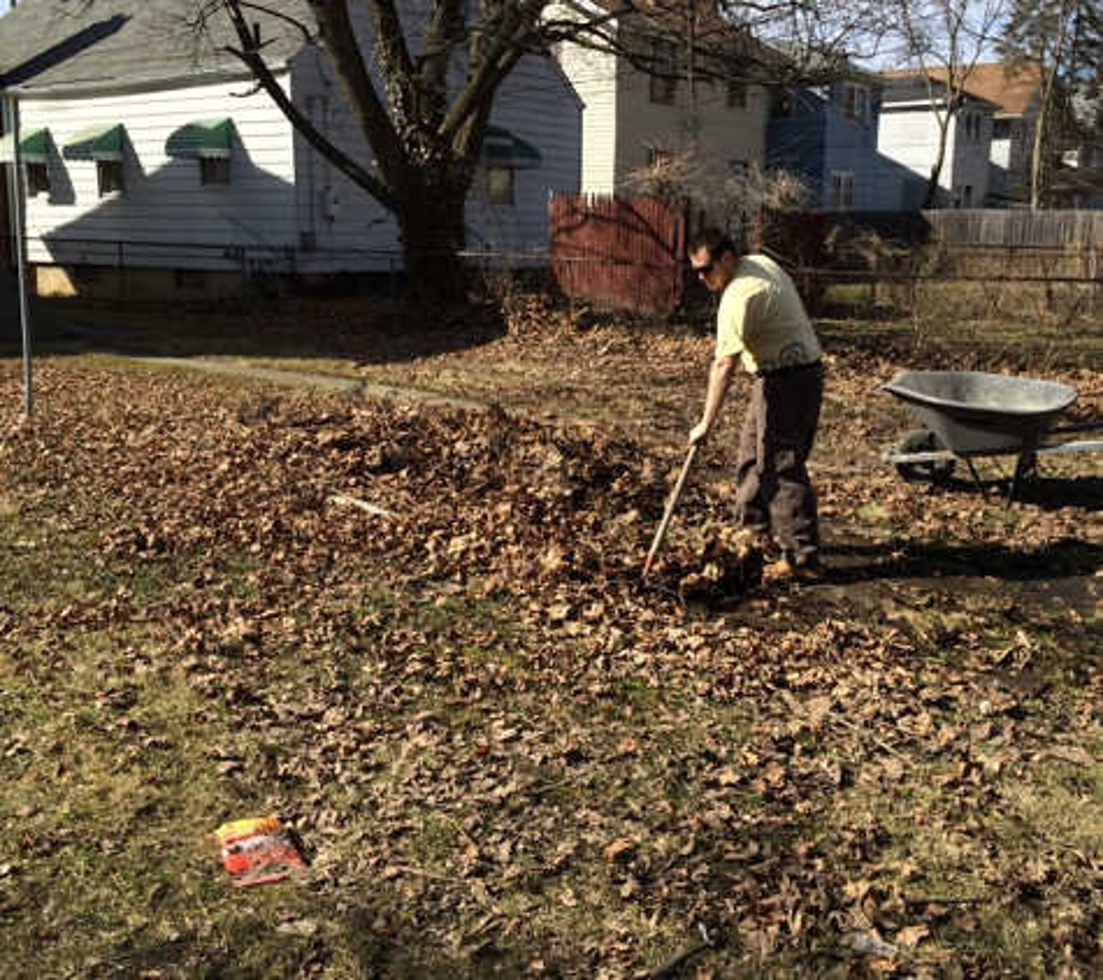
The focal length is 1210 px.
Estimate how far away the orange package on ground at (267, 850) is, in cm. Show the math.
Endpoints: (221, 861), (294, 842)
True span ≈ 24.4 cm
Span in pixels = √((294 − 221)² + (861 − 842)²) = 75 px
Distance from the camera = focal length × true span / span in pixels = 1210 × 24.4 / 75 = 393.7 cm
